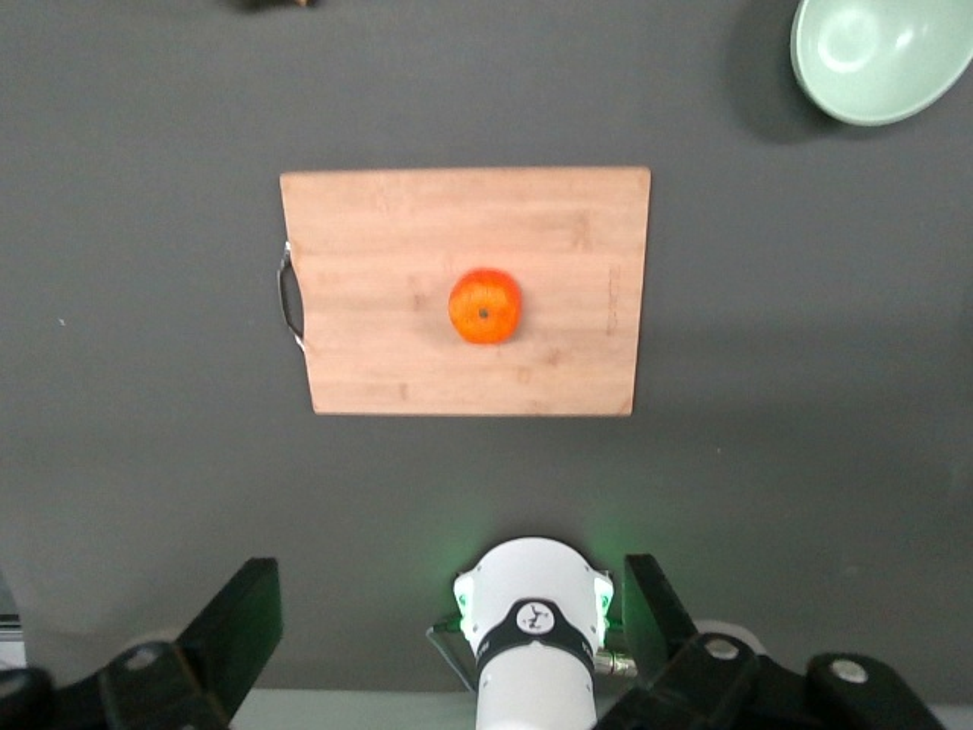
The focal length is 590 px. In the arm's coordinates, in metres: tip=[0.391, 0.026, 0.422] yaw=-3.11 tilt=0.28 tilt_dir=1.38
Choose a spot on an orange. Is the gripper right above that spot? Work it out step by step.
Orange: pixel (484, 297)
Where the gripper would land: (504, 291)
Gap right in the picture ≈ -0.018 m
Gap up in the picture ≈ -0.004 m
Picture right, in the arm's axes = (cos(yaw), sin(yaw)) = (cos(-3.11), sin(-3.11)) = (-1.000, -0.032)
Picture up, in the arm's axes = (-sin(yaw), cos(yaw)) = (0.032, -1.000)
Move = gap right × picture right + gap up × picture up = -0.018 × (-1.000, -0.032) + (-0.004) × (0.032, -1.000) = (0.018, 0.005) m
Target = tip + move = (0.391, 0.026) + (0.018, 0.005) = (0.409, 0.031) m
Length of the move = √(0.018² + 0.005²) = 0.019 m
Lined up (within 0.02 m)? 0.019 < 0.02, so yes
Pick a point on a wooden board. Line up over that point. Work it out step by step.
Wooden board: pixel (383, 242)
Where the gripper would land: (504, 291)
Gap right in the picture ≈ -0.114 m
Gap up in the picture ≈ 0.037 m
Picture right, in the arm's axes = (cos(yaw), sin(yaw)) = (cos(-3.11), sin(-3.11)) = (-1.000, -0.032)
Picture up, in the arm's axes = (-sin(yaw), cos(yaw)) = (0.032, -1.000)
Move = gap right × picture right + gap up × picture up = -0.114 × (-1.000, -0.032) + 0.037 × (0.032, -1.000) = (0.115, -0.033) m
Target = tip + move = (0.391, 0.026) + (0.115, -0.033) = (0.506, -0.007) m
Length of the move = √(0.115² + (-0.033)²) = 0.120 m
Lined up already (within 0.02 m)? 0.120 ≥ 0.02, so no
